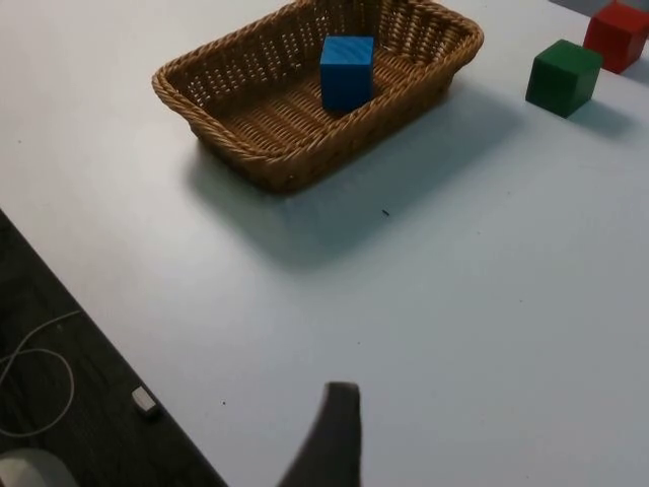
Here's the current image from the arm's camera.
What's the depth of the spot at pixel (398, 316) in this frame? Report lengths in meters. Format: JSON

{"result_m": 0.473}

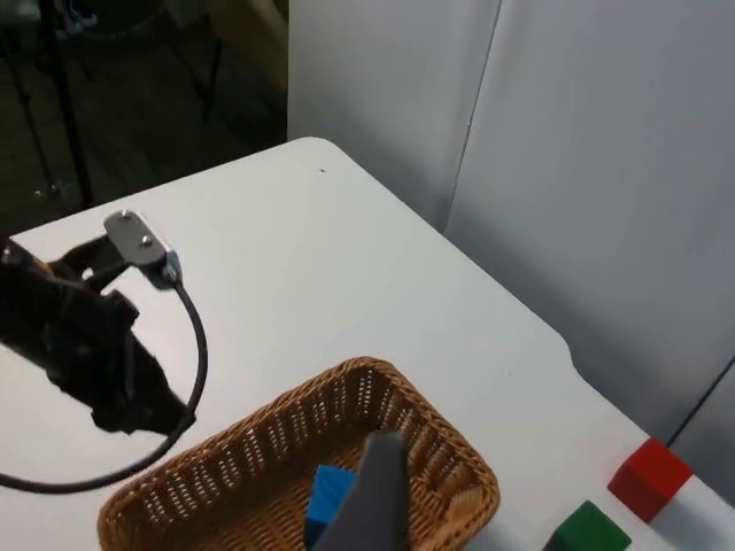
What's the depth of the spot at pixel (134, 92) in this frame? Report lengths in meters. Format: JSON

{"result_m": 2.419}

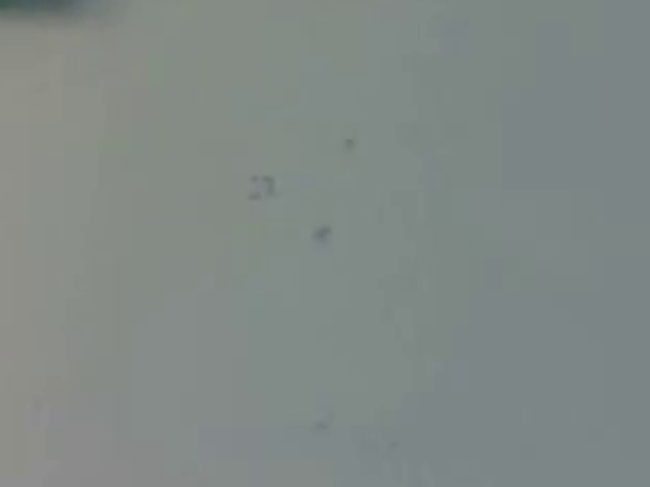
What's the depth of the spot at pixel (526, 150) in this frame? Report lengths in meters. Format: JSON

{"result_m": 0.556}

